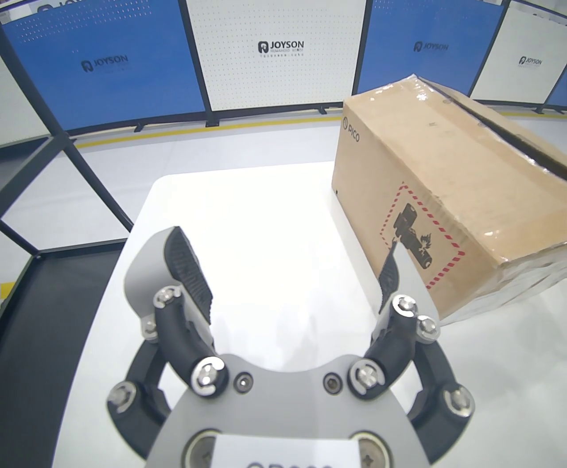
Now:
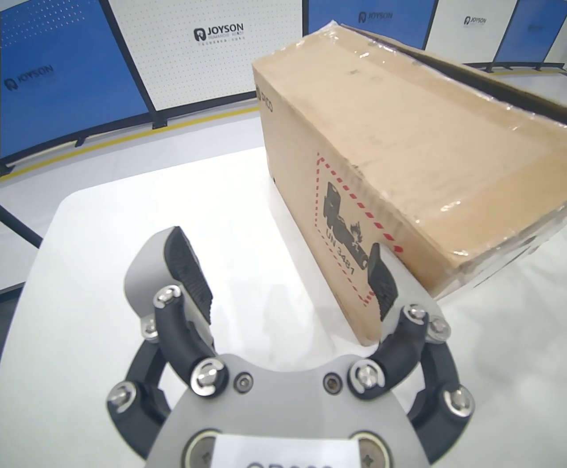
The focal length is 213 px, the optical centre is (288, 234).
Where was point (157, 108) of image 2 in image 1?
[213, 108]
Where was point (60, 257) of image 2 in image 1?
[157, 228]
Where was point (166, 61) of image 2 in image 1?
[229, 68]
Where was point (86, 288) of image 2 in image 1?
hidden
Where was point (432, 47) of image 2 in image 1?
[483, 83]
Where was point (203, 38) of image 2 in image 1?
[265, 50]
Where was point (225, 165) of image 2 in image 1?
[293, 174]
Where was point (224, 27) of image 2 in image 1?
[286, 43]
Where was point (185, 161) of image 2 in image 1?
[231, 161]
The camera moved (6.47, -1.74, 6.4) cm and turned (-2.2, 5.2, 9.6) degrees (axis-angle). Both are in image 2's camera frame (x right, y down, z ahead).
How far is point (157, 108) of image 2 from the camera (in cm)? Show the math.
Same point in image 1: (213, 108)
Lens distortion: too large to triangulate
Estimated depth ≈ 186.4 cm
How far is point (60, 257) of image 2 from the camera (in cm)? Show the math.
Same point in image 1: (157, 228)
Lens distortion: too large to triangulate
Estimated depth ≈ 29.3 cm
